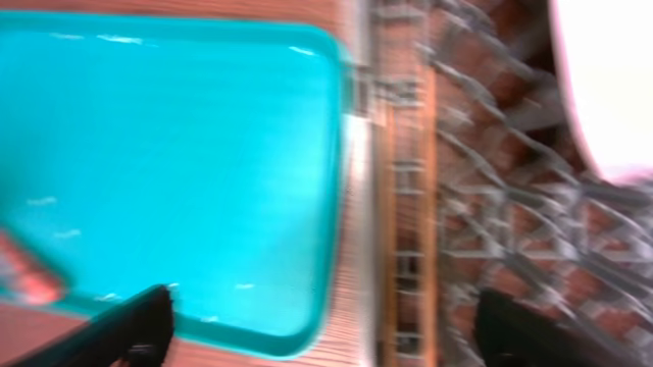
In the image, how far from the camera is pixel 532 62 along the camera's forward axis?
0.830 feet

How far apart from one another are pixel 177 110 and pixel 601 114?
1.047 feet

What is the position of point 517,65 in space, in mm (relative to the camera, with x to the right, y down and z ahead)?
(152, -91, 257)

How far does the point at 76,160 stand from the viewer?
0.347 metres

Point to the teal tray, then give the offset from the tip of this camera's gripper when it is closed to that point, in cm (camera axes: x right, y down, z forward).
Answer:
[174, 153], offset (-14.6, -6.3, 22.9)

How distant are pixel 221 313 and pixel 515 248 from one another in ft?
0.904

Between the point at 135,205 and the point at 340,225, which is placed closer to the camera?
the point at 340,225

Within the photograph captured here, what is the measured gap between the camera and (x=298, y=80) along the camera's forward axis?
0.971 feet

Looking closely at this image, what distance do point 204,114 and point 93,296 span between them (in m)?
0.237

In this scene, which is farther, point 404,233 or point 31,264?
point 31,264

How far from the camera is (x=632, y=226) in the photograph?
244 millimetres

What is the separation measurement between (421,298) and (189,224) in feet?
0.754

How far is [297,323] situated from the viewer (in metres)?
0.316

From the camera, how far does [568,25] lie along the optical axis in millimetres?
118

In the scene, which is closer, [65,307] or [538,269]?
[538,269]

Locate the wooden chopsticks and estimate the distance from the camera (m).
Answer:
(393, 204), 0.281 m

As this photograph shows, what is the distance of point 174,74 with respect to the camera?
0.318 metres

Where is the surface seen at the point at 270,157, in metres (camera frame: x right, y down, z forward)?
(-0.049, -0.023, 0.307)

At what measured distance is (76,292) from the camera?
361mm
